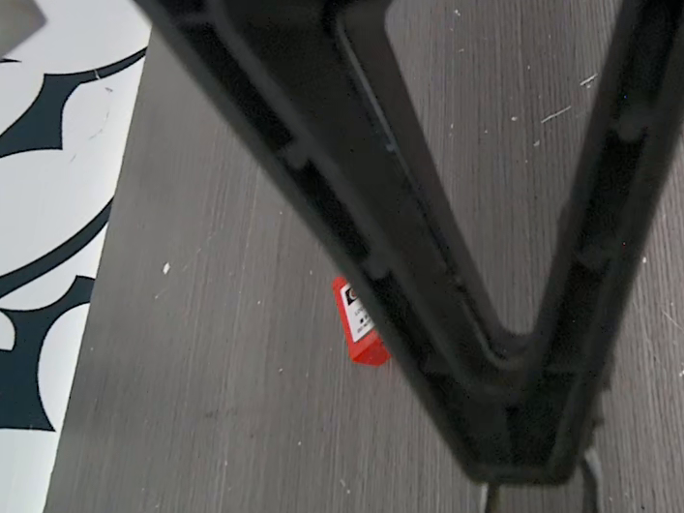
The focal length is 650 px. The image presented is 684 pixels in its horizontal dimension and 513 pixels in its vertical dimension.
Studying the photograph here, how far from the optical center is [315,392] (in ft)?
1.234

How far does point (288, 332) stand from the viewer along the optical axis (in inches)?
16.05

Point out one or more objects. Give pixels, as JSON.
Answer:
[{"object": "shackle", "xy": [589, 512]}]

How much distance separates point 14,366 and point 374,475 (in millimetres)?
391

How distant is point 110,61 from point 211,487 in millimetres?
441

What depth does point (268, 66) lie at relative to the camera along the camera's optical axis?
0.229 feet

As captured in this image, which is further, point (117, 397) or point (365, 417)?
point (117, 397)

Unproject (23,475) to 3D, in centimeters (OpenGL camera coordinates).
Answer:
(-22.9, -15.5, -60.8)

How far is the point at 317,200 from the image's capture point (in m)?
0.077

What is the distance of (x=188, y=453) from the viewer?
45.2cm

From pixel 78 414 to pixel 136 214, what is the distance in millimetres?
148

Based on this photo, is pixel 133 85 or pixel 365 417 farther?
pixel 133 85

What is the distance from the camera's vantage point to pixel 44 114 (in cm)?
66.6

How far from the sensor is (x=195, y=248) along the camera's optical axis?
514mm

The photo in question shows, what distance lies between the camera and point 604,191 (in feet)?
0.206

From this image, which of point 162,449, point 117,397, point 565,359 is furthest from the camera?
point 117,397

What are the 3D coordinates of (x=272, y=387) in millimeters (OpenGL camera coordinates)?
(-33, -69, -406)
